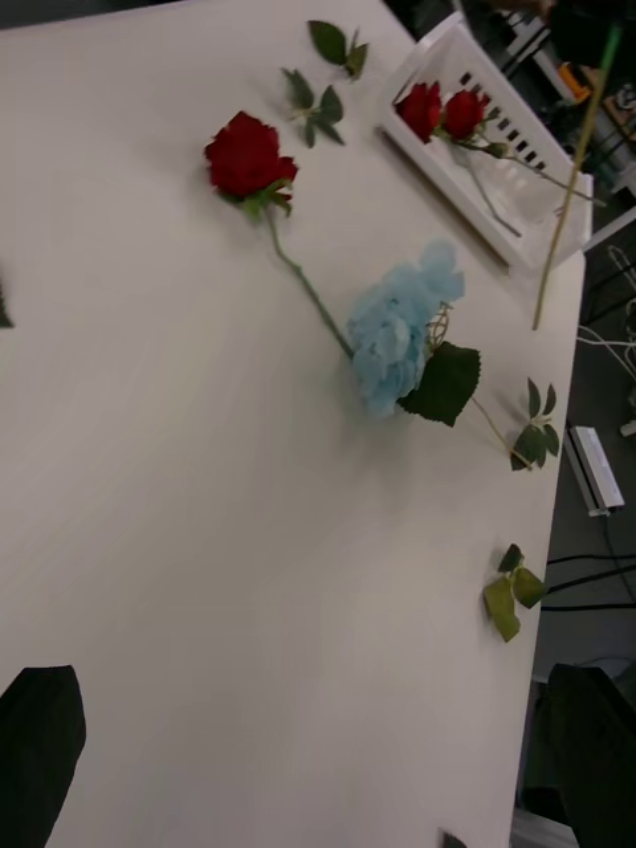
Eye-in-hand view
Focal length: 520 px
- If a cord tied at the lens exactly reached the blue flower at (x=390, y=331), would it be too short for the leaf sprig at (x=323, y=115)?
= yes
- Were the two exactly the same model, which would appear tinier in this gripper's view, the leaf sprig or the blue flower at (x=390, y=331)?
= the leaf sprig
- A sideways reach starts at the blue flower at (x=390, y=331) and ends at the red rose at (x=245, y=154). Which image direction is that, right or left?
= left
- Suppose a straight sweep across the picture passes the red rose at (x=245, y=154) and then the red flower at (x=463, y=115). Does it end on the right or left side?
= right
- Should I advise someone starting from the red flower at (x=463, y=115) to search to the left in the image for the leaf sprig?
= yes
